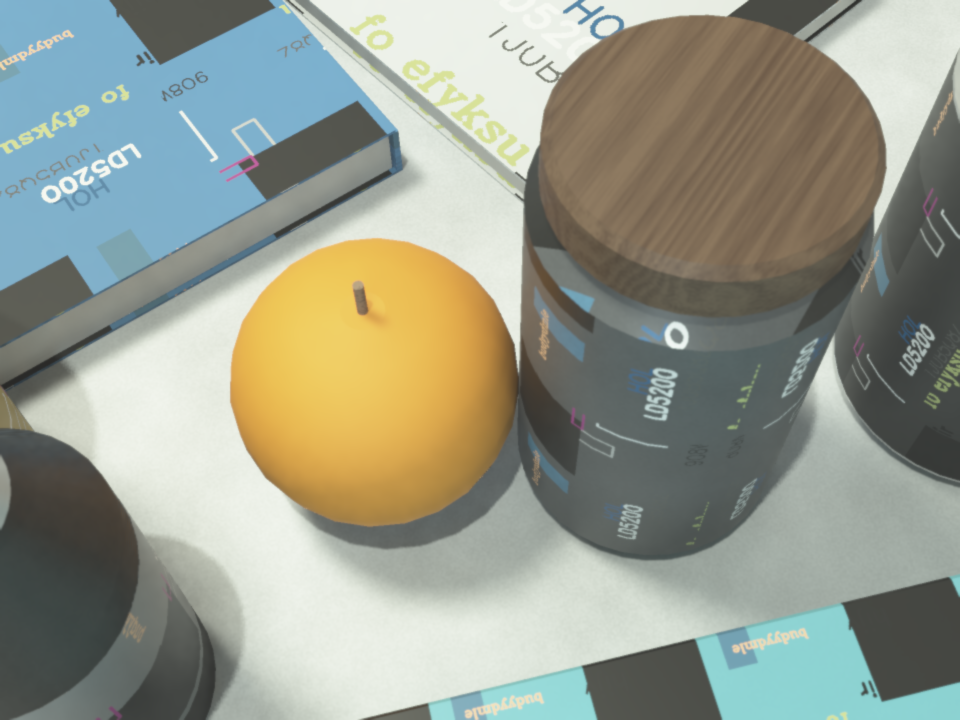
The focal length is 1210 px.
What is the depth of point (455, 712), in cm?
23.1
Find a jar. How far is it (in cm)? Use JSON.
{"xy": [685, 271], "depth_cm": 20.0}
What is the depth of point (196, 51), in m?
0.37
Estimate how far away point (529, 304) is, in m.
0.24
